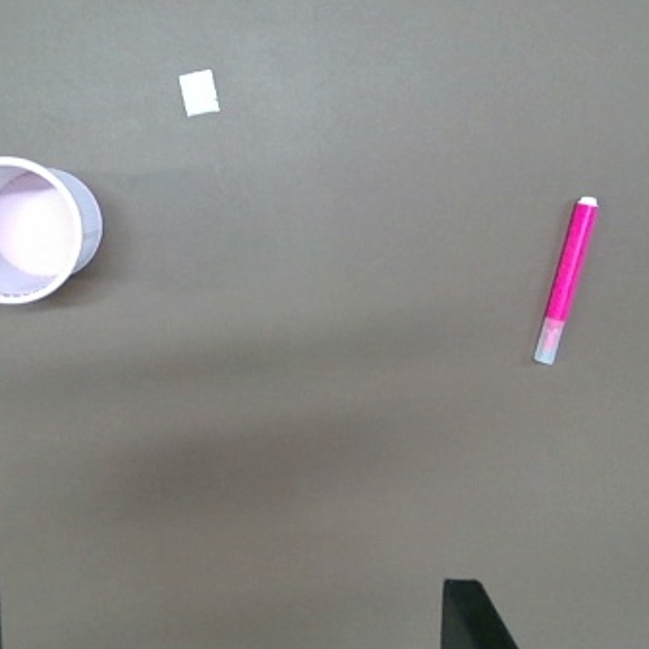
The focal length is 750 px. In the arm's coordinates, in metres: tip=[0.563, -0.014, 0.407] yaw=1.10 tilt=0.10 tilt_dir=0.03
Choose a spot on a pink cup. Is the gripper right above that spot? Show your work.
Pink cup: at (12, 169)
Going straight down, the gripper lands at: (229, 299)
Error right in the image: about -0.134 m
Error up in the image: about 0.099 m
Image right, in the arm's axes = (cos(yaw), sin(yaw)) = (cos(1.10), sin(1.10)) = (0.454, 0.891)
Image up, in the arm's axes = (-sin(yaw), cos(yaw)) = (-0.891, 0.454)
Move = error right * image right + error up * image up = -0.134 * (0.454, 0.891) + 0.099 * (-0.891, 0.454) = (-0.149, -0.074) m
Goal = tip + move = (0.563, -0.014) + (-0.149, -0.074) = (0.414, -0.088) m
Distance to move = sqrt((-0.149)^2 + (-0.074)^2) = 0.166 m
Lined up (within 0.02 m)? 0.166 >= 0.02, so no
